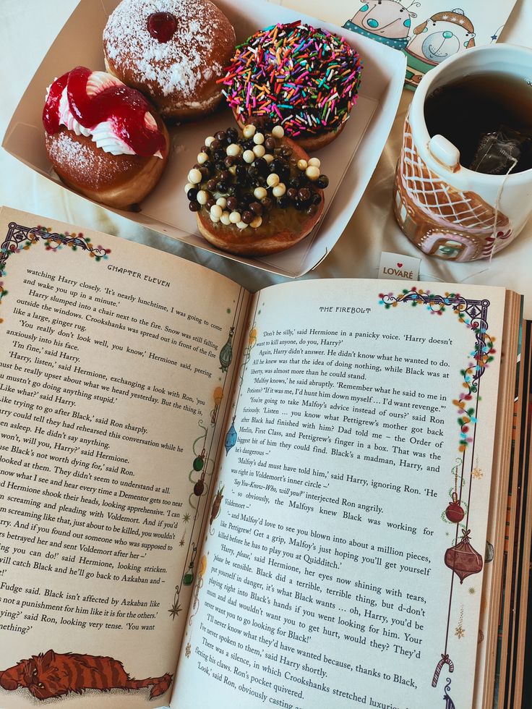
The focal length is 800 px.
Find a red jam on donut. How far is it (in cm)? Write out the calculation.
Location: (105, 110)
Edge pixels: (50, 88), (164, 139)
Size in the image = √((164 − 50)² + (139 − 88)²) = 125 px
True size ≈ 7.5 cm
Distance = focal length × true size / size in the image = 800 × 7.5 / 125 = 48.0 cm
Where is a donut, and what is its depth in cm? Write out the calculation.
Location: (294, 82)
Edge pixels: (226, 68), (356, 94)
Size in the image = √((356 − 226)² + (94 − 68)²) = 133 px
True size ≈ 8.2 cm
Distance = focal length × true size / size in the image = 800 × 8.2 / 133 = 49.3 cm
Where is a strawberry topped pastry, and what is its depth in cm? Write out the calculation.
Location: (103, 137)
Edge pixels: (60, 77), (145, 195)
Size in the image = √((145 − 60)² + (195 − 77)²) = 145 px
True size ≈ 8.9 cm
Distance = focal length × true size / size in the image = 800 × 8.9 / 145 = 49.1 cm
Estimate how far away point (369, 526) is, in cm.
42.4
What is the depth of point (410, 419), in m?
0.432
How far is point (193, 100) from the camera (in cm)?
51.0
